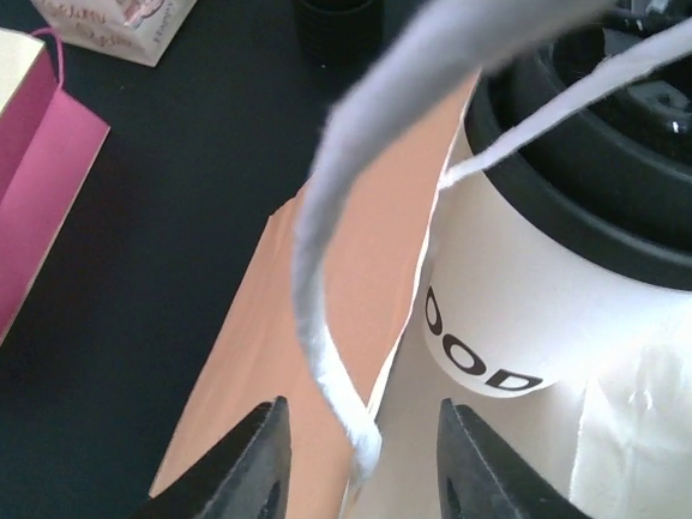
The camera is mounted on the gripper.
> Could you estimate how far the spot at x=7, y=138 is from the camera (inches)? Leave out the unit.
14.2
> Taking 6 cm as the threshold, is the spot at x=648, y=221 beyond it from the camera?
yep
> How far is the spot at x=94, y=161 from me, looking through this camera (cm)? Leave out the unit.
44.9
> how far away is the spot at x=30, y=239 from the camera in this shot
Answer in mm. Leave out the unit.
400
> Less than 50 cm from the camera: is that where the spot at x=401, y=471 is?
yep
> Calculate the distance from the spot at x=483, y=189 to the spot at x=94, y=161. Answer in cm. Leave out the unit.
43.4
